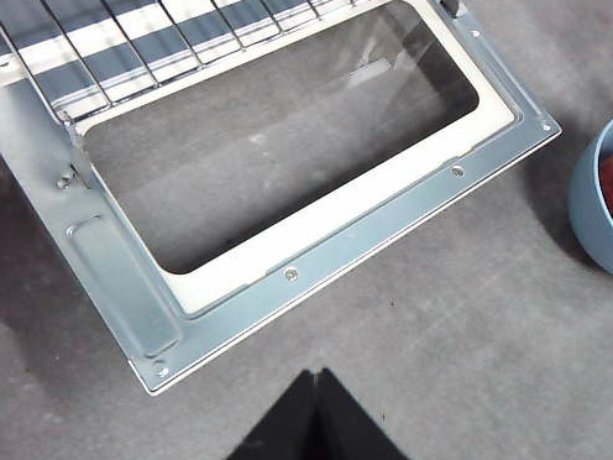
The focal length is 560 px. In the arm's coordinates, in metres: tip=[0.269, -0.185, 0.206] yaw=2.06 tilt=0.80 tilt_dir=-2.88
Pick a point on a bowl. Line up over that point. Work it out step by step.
Bowl: pixel (591, 188)
Going straight down, the gripper lands at: (237, 450)
Error right in the picture ~ 0.200 m
Error up in the picture ~ 0.151 m
Picture right, in the arm's axes = (cos(yaw), sin(yaw)) = (cos(2.06), sin(2.06)) = (-0.470, 0.883)
Picture up, in the arm's axes = (-sin(yaw), cos(yaw)) = (-0.883, -0.470)
Move = error right * picture right + error up * picture up = 0.200 * (-0.470, 0.883) + 0.151 * (-0.883, -0.470) = (-0.227, 0.106) m
Goal = tip + move = (0.269, -0.185) + (-0.227, 0.106) = (0.042, -0.079) m
Distance to move = sqrt((-0.227)**2 + 0.106**2) = 0.251 m
Lined up already (within 0.02 m)? 0.251 >= 0.02, so no
